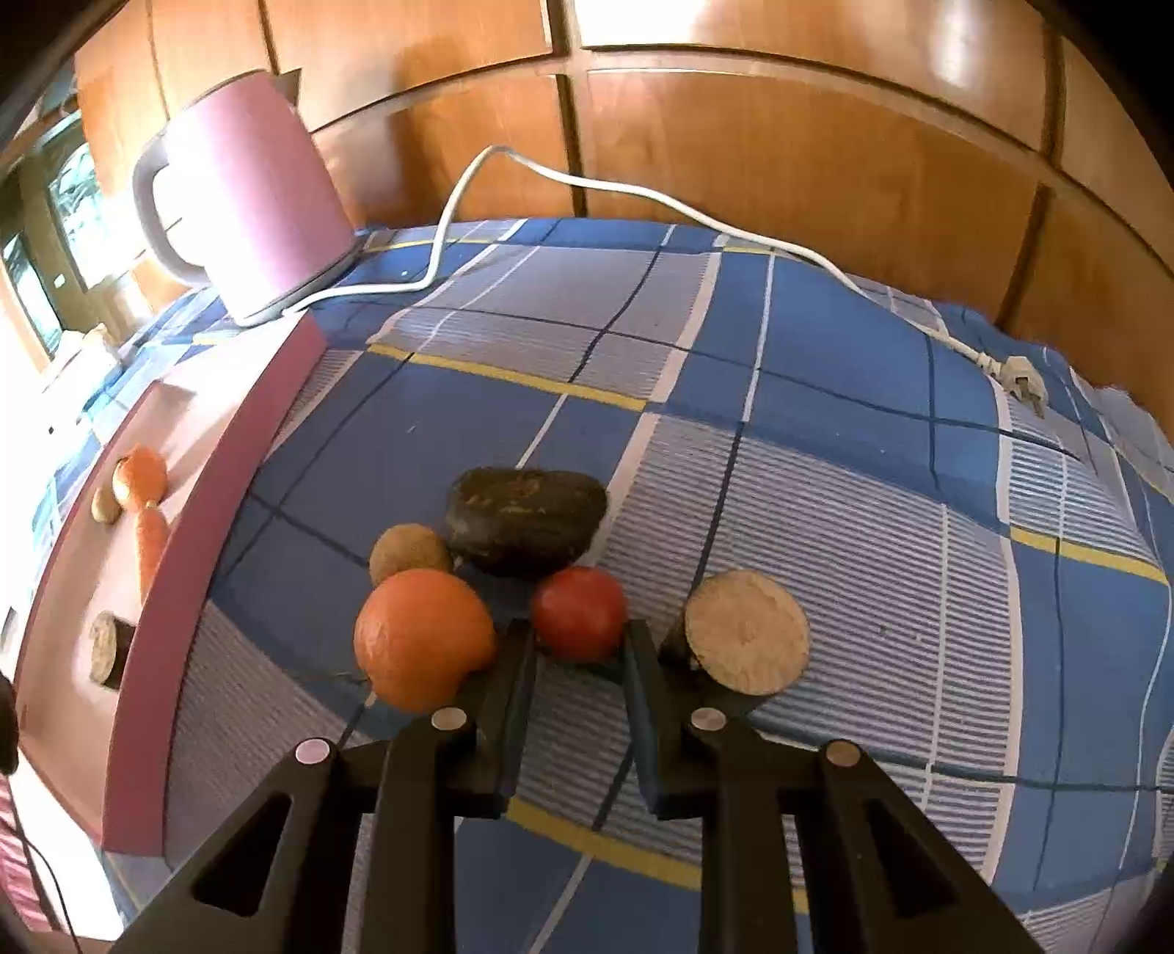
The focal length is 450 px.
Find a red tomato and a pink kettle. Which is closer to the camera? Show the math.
Red tomato: pixel (580, 613), depth ≈ 10.8 cm
Pink kettle: pixel (257, 191), depth ≈ 22.0 cm
Compare the depths: 10.8 < 22.0
Closer to the camera: red tomato
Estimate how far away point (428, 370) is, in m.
0.210
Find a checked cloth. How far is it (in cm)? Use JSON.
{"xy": [844, 456], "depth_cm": 15.8}
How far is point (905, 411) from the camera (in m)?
0.167
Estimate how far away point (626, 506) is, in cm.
15.6
